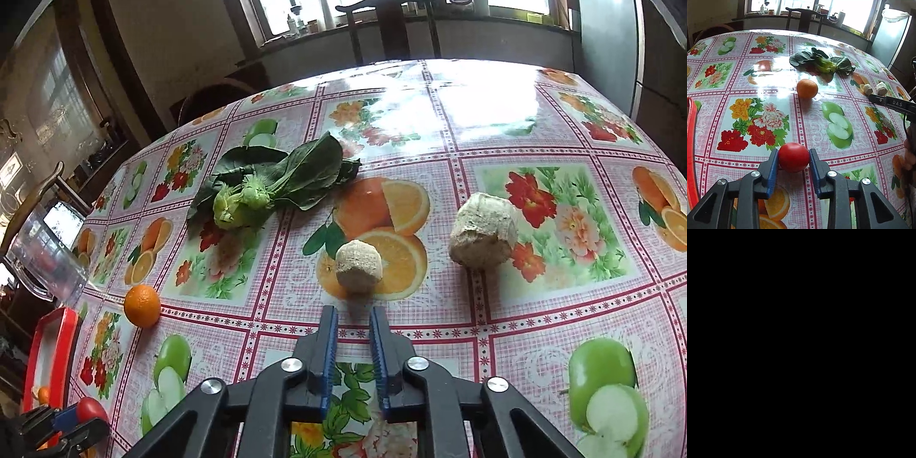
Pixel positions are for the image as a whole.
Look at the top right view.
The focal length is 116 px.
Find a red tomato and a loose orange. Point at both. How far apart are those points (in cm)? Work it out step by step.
Red tomato: pixel (793, 157), depth ≈ 10.3 cm
Loose orange: pixel (807, 88), depth ≈ 17.2 cm
Gap in the image plane ≈ 8.8 cm
Depth gap = 17.2 - 10.3 = 6.9 cm
Straight-line distance = √(gap in the image plane² + depth gap²) = √(8.8² + 6.9²) = 11.2 cm
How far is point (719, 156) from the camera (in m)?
0.115
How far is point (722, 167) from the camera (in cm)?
10.8
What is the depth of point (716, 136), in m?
0.129
